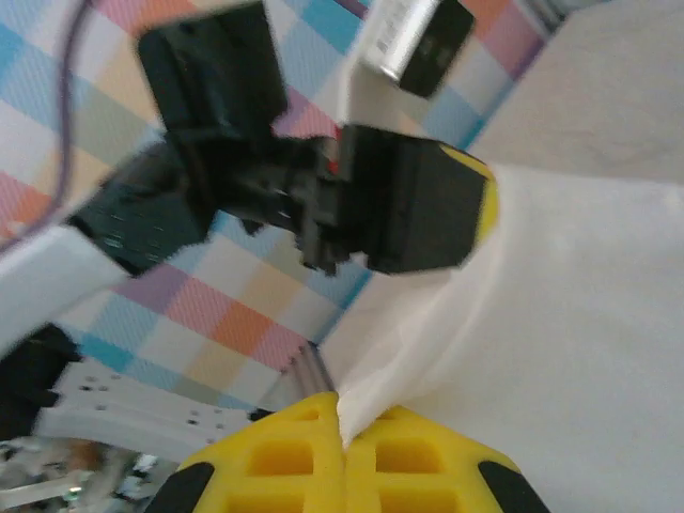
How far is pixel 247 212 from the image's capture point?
248 millimetres

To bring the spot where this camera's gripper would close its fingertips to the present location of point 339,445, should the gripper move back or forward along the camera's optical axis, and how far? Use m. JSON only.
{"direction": "back", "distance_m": 0.025}

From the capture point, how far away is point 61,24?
1.816 feet

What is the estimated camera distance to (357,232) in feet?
0.650

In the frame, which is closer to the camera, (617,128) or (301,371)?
(617,128)

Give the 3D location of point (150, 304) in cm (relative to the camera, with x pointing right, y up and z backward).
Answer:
(-30.8, -7.6, -69.0)

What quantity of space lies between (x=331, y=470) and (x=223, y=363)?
74.9 centimetres

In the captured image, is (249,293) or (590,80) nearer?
(590,80)

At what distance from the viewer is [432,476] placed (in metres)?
0.060

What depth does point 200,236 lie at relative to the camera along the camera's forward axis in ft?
0.814

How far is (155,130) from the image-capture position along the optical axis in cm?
62.3

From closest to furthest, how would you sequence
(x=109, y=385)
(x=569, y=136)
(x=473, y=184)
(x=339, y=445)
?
(x=339, y=445) → (x=473, y=184) → (x=109, y=385) → (x=569, y=136)

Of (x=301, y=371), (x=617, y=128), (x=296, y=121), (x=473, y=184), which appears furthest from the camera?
(x=301, y=371)

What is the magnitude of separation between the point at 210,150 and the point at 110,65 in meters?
0.470

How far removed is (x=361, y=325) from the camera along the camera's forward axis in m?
0.676

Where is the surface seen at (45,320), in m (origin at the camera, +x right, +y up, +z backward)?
(-0.214, -0.046, -0.305)

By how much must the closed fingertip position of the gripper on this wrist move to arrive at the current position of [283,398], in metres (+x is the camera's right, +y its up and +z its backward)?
(-0.096, -0.214, -0.654)

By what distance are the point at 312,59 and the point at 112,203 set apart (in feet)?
1.646

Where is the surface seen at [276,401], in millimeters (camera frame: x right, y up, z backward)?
(-111, -261, -764)

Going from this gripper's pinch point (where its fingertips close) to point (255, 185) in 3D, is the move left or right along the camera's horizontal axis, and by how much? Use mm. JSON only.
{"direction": "left", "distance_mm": 47}

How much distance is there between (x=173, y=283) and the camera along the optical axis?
692mm

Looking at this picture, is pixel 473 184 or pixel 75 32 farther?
pixel 75 32

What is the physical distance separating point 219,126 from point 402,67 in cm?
9.9

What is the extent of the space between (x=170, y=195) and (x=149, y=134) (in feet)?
1.505

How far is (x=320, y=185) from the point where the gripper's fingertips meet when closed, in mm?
111

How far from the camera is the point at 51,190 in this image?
2.000 feet

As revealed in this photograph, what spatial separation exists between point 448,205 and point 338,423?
121mm
